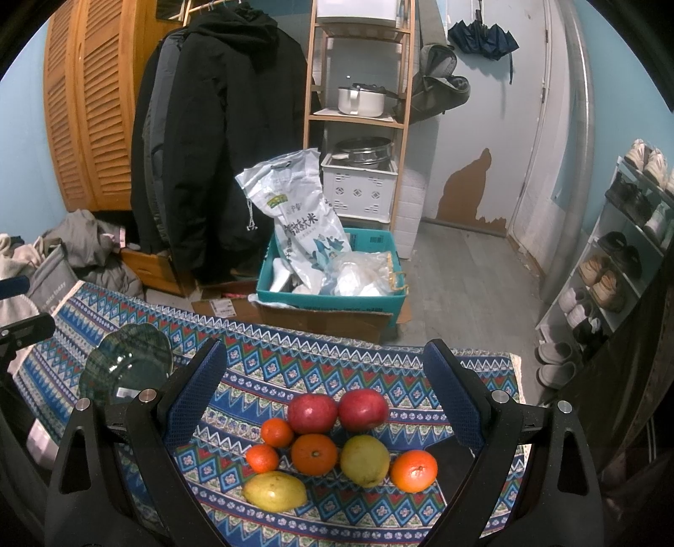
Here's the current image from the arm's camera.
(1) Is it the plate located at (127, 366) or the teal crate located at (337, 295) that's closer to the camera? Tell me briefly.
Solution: The plate, I think.
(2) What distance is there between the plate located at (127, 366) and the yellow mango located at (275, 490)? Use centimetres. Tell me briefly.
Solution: Around 38 cm, point to point.
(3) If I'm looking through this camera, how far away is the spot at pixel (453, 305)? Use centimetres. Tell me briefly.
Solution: 105 cm, roughly.
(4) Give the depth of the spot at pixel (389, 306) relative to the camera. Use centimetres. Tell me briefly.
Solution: Close to 59 cm.
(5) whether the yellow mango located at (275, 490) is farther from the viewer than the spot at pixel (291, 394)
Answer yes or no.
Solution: No.
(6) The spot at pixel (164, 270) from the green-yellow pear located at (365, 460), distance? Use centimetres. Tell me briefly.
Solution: Roughly 97 cm.
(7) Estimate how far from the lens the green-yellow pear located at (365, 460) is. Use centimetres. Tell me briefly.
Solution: About 27 cm from the camera.
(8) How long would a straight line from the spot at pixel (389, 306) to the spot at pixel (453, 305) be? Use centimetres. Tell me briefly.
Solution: Straight line: 62 cm.
